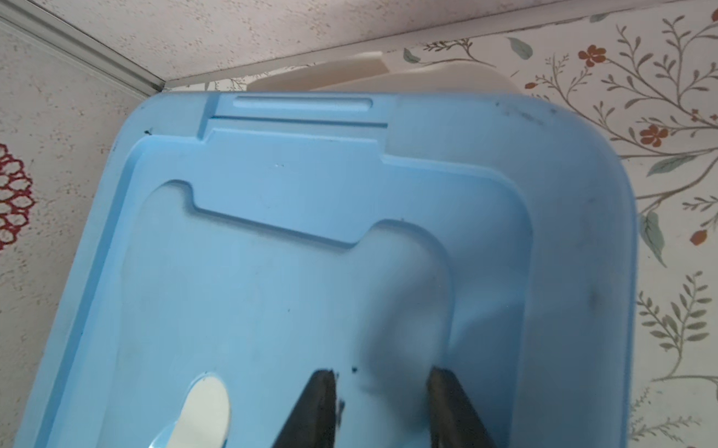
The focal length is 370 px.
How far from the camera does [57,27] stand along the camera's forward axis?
0.52 m

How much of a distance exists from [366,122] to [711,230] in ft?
0.77

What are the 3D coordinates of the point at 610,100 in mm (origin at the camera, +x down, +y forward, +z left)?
(-87, 257, -189)

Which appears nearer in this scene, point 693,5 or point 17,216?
point 693,5

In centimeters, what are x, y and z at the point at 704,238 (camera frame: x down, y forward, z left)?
(0.8, 21.7, -21.4)

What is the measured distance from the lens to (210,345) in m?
0.15

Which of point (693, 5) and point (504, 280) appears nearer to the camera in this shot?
point (504, 280)

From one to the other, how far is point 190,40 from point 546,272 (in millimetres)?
559

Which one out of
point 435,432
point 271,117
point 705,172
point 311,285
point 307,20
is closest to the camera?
point 435,432

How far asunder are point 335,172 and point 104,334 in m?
0.15

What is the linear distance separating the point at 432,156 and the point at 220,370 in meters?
0.11

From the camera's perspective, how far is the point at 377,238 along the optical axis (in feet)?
0.41

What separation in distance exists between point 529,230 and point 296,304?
0.08m

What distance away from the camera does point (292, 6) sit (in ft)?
1.31

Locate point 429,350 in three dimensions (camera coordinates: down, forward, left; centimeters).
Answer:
(3.3, 10.8, -2.0)

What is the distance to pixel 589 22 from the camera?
0.899ft

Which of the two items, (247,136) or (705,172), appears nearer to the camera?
(247,136)

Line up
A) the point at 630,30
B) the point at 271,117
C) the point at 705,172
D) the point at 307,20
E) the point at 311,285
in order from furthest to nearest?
the point at 307,20 > the point at 630,30 > the point at 705,172 > the point at 271,117 > the point at 311,285

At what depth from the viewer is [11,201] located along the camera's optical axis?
532 millimetres

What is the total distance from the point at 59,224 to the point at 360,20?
1.725 feet

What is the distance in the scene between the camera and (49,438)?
205 mm

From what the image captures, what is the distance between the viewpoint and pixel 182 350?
161 mm

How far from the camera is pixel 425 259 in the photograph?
114 mm
